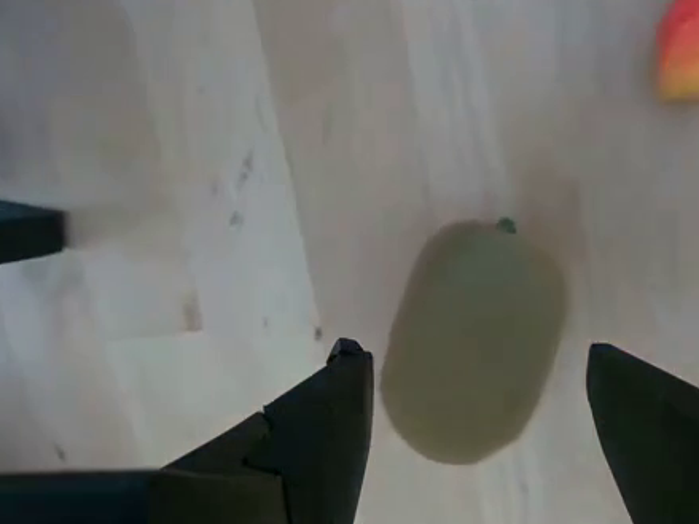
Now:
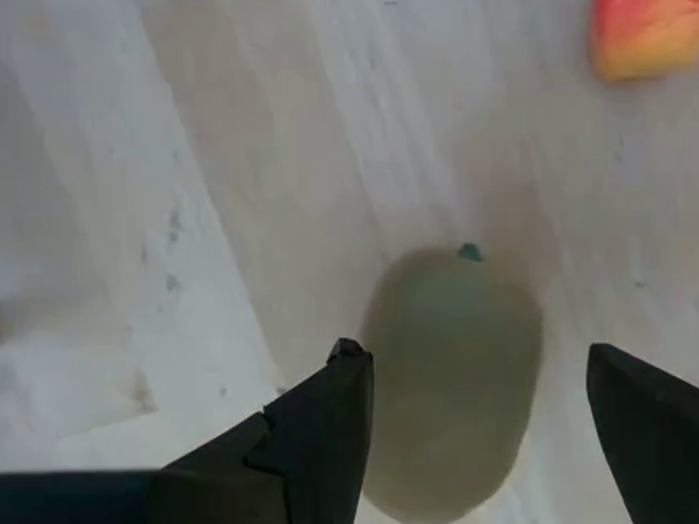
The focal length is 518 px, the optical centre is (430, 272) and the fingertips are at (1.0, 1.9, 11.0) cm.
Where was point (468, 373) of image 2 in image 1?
[494, 337]
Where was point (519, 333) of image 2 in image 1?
[543, 310]
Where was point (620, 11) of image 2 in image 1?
[683, 41]
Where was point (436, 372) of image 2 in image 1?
[466, 332]
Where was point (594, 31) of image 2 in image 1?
[659, 54]
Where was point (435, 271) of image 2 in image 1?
[476, 240]
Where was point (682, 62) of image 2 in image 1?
out of view
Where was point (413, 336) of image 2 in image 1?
[451, 298]
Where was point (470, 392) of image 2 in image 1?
[492, 354]
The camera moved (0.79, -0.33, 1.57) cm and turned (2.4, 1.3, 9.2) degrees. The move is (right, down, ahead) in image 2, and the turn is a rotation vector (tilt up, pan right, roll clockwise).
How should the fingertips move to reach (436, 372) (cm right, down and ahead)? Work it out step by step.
Match in image 1: (466, 332)
Lens distortion: small
Without the rotation = (466, 332) rotated by (-2.4, -1.3, -9.2) degrees = (465, 348)
Disparity in x = 465 - 436 = 29 px
Pixels from centre = 465 - 430 = 35 px
Depth = (focal length * move right - pixels from centre * move ahead) / disparity = (518 * 0.79 - 35 * 1.57) / 29 = (409.22 - 54.95) / 29 = 354.27 / 29 = 12.2 cm
Right of the camera = (x - centre x) * depth / focal length = (436 - 430) * 12.2 / 518 = 0.1 cm
Down from the camera = (y - centre y) * depth / focal length = (372 - 272) * 12.2 / 518 = 2.4 cm
Offset = (right, down, depth) - fingertips = (0.1, 2.4, 12.2) - (1.0, 1.9, 11.0) = (-0.9, 0.5, 1.2) cm
Between the fingers? maybe
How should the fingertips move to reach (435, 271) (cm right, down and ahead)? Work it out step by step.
Match in image 1: (476, 240)
Lens distortion: small
Without the rotation = (476, 240) rotated by (-2.4, -1.3, -9.2) degrees = (460, 256)
Disparity in x = 460 - 435 = 25 px
Pixels from centre = 460 - 430 = 30 px
Depth = (focal length * move right - pixels from centre * move ahead) / disparity = (518 * 0.79 - 30 * 1.57) / 25 = (409.22 - 47.1) / 25 = 362.12 / 25 = 14.5 cm
Right of the camera = (x - centre x) * depth / focal length = (435 - 430) * 14.5 / 518 = 0.1 cm
Down from the camera = (y - centre y) * depth / focal length = (271 - 272) * 14.5 / 518 = 0.0 cm
Offset = (right, down, depth) - fingertips = (0.1, 0.0, 14.5) - (1.0, 1.9, 11.0) = (-0.9, -1.9, 3.5) cm
Between the fingers? no
